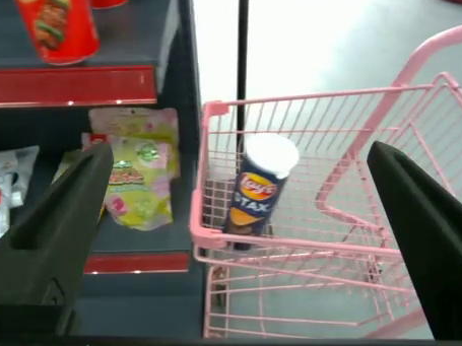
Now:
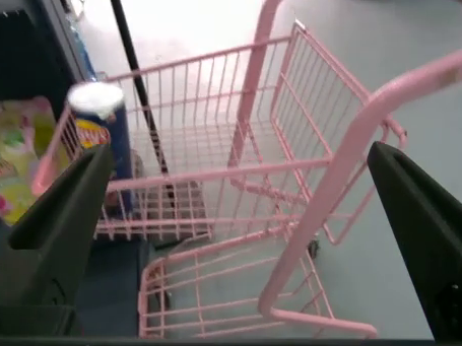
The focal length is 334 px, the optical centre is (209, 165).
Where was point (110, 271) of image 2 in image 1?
hidden
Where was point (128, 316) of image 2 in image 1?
[193, 311]
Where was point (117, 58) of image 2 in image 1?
hidden
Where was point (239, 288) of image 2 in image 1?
[297, 302]
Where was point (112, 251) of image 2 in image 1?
hidden
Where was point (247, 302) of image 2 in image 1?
[304, 319]
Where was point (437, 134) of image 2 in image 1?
out of view
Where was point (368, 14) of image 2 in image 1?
[455, 23]
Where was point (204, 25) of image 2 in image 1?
[276, 9]
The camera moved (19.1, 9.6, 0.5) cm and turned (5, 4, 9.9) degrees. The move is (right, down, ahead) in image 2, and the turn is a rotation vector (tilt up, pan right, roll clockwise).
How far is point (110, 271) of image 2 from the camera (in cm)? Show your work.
Same point in image 1: hidden, so can't triangulate
Depth by eye ≈ 100.7 cm
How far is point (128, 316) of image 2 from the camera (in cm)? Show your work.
Same point in image 1: (193, 311)
Lens distortion: small
Without the rotation = (193, 311) rotated by (-5, -4, -9.9) degrees = (198, 350)
Disparity in x = 198 - 128 = 70 px
Pixels from centre = 198 - 209 = -11 px
Depth = (focal length × move right - pixels from centre × move ahead) / disparity = (334 × 19.1 - (-11) × 0.5) / 70 = (6379.4 - (-5.5)) / 70 = 6384.9 / 70 = 91.2 cm
